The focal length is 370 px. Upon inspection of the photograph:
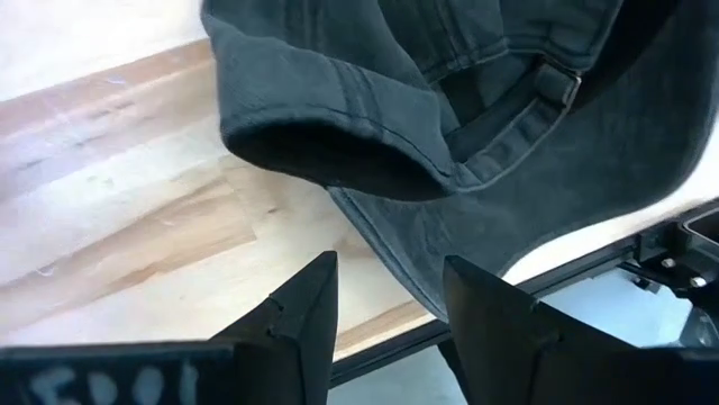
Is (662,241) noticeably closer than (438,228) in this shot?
No

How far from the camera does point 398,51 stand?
14.5cm

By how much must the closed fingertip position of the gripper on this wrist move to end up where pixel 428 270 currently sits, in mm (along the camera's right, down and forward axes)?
(19, 10, 53)

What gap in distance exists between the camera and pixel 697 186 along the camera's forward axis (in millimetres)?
246

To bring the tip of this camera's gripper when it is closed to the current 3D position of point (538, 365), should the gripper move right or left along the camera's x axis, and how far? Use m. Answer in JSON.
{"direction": "right", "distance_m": 0.019}

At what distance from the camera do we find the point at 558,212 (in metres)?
0.19

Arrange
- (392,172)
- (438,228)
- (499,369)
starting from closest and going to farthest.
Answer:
(499,369) < (392,172) < (438,228)

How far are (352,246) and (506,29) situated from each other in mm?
128

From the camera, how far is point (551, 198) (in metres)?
0.19

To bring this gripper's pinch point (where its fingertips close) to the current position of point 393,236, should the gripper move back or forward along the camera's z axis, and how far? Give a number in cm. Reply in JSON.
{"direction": "forward", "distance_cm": 3.7}

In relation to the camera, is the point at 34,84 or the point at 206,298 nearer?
the point at 34,84

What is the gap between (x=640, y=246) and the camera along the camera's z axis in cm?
25.1

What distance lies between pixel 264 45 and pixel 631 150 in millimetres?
174

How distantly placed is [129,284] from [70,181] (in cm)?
5.6

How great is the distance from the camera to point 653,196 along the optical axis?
187mm

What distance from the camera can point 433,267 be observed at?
0.537ft

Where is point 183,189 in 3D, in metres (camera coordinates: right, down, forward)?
(-0.082, -0.007, 0.167)

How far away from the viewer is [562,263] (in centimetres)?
25.0

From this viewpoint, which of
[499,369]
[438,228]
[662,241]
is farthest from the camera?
[662,241]

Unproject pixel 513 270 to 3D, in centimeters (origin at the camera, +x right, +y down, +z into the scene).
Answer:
(10.0, 4.3, 24.0)

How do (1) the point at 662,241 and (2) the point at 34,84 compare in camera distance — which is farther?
(1) the point at 662,241

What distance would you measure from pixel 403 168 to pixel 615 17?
0.308 ft

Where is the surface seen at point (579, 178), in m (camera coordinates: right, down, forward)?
(0.112, -0.014, 0.187)

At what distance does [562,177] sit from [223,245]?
0.578 ft

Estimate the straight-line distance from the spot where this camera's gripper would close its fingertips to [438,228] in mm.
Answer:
59

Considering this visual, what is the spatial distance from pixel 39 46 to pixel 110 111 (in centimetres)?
3.0

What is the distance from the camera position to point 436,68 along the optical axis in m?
0.16
